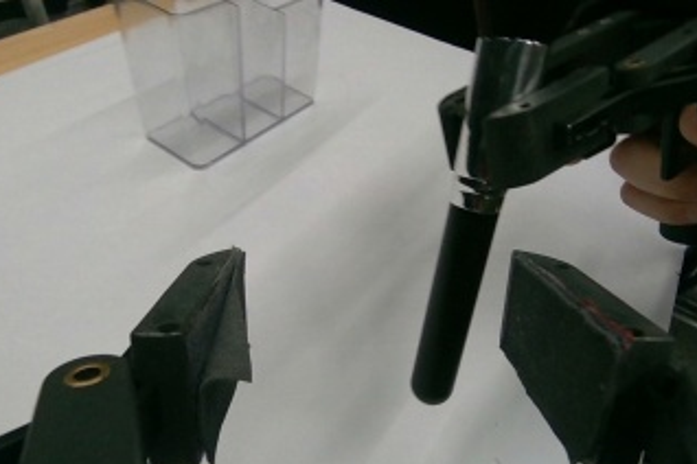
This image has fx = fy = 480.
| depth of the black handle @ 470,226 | 151 millimetres. |
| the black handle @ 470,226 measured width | 14 millimetres. |
